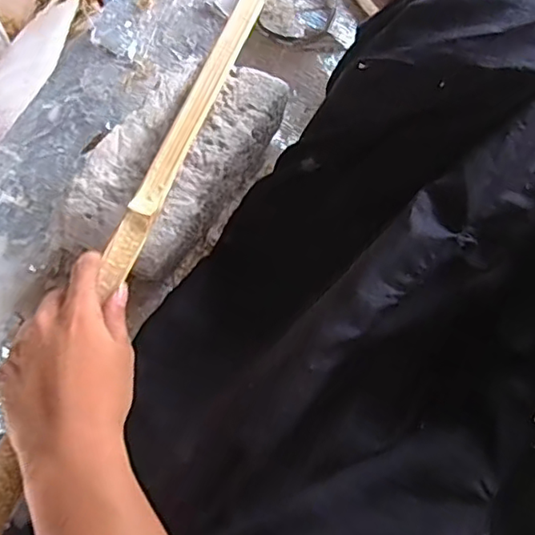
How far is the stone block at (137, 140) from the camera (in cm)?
58.1
